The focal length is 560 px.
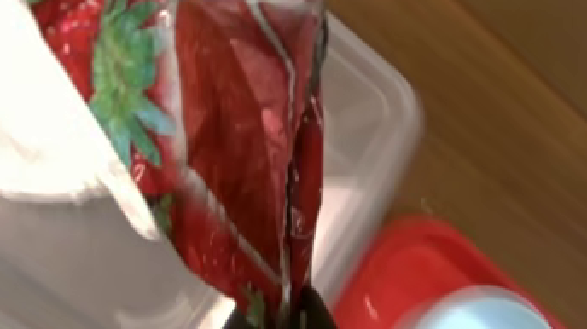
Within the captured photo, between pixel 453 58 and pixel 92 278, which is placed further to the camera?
pixel 453 58

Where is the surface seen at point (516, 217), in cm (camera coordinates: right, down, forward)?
(16.0, 3.8, 40.5)

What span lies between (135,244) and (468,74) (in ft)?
0.862

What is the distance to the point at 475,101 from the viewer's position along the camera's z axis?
406 mm

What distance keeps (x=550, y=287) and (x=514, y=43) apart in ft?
0.598

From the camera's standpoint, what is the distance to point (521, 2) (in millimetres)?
382

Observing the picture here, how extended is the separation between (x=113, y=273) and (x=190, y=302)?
45 millimetres

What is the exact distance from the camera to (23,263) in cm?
28.4

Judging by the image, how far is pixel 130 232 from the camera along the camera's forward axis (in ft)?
1.000

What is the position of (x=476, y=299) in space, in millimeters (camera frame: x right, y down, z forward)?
(110, 81, 342)

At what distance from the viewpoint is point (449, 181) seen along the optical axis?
38.9 cm

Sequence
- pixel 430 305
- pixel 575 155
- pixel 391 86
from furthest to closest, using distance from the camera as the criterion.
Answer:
pixel 575 155 → pixel 430 305 → pixel 391 86

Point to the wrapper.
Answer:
[226,103]

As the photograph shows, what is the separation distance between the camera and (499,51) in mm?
420

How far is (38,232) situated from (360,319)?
0.194 metres

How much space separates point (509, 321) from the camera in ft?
1.140

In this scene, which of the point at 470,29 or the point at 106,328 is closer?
the point at 106,328

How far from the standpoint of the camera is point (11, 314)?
28.5 centimetres
